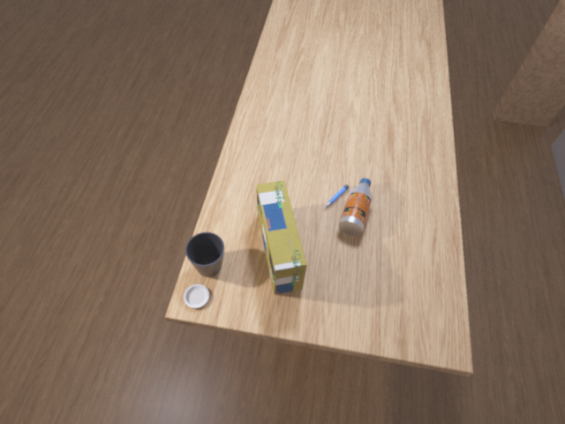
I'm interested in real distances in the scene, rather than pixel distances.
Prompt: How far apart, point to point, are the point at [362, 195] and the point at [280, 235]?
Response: 27.1 cm

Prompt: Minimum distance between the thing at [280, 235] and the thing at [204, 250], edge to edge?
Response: 9.4 cm

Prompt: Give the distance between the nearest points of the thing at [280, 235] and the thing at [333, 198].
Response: 10.5 cm

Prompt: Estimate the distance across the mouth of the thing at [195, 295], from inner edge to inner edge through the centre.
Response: 4.8 cm

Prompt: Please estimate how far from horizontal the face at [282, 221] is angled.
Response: 0°

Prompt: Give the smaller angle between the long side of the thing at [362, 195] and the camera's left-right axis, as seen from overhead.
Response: 69°

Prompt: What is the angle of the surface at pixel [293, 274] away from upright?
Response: 0°

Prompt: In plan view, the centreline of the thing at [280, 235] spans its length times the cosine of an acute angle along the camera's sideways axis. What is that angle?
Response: 78°

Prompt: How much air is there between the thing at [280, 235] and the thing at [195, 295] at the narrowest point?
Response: 14.5 cm

